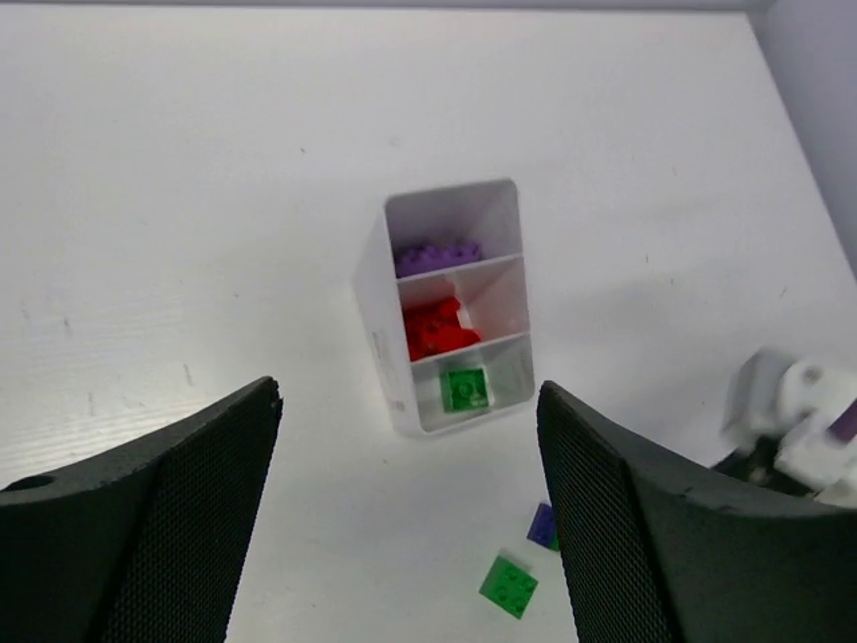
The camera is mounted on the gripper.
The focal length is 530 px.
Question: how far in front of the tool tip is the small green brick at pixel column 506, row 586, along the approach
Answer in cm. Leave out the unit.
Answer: 2

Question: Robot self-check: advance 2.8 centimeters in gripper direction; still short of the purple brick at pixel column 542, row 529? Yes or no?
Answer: yes

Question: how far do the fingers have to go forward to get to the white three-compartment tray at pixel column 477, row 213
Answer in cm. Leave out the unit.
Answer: 23

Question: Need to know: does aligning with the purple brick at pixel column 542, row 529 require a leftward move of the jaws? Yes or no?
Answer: no

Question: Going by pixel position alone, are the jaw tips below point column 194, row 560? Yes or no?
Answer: no

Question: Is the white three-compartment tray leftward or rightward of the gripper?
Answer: right

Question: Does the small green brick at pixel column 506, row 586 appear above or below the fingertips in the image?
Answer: below

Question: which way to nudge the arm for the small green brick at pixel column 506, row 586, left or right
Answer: right

